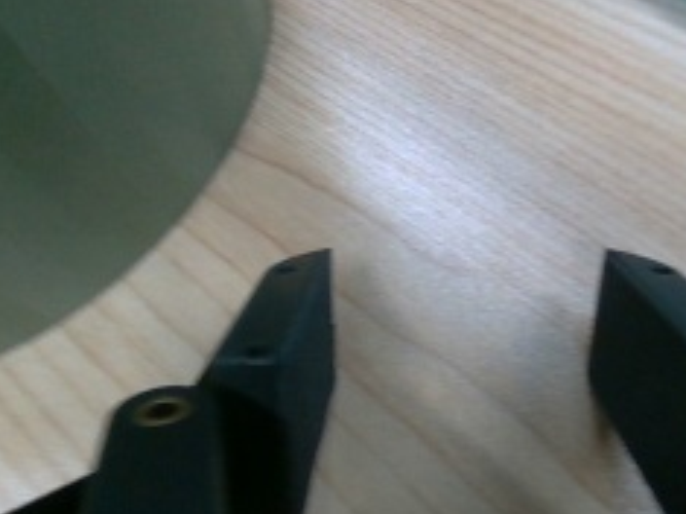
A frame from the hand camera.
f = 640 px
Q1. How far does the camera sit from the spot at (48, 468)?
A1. It's about 4.4 inches away.

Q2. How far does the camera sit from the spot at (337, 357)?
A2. It's about 4.4 inches away.

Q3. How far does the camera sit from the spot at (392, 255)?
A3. It's about 4.7 inches away.

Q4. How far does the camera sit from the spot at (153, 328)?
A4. It's about 4.7 inches away.

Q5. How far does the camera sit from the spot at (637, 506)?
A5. It's about 3.7 inches away.

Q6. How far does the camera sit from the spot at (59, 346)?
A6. It's about 4.8 inches away.

